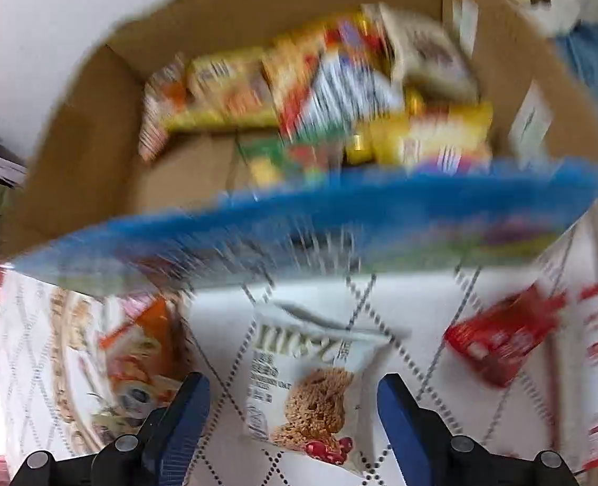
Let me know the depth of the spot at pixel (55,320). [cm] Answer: 26.9 centimetres.
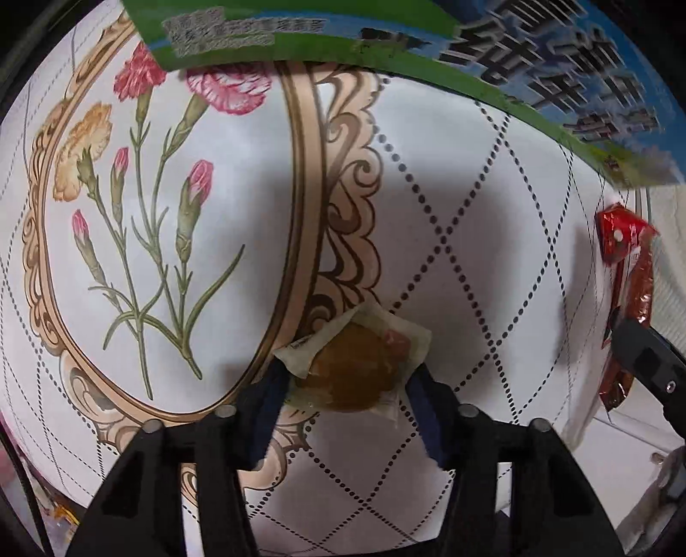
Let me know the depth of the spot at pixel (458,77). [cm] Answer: 7.5 centimetres.
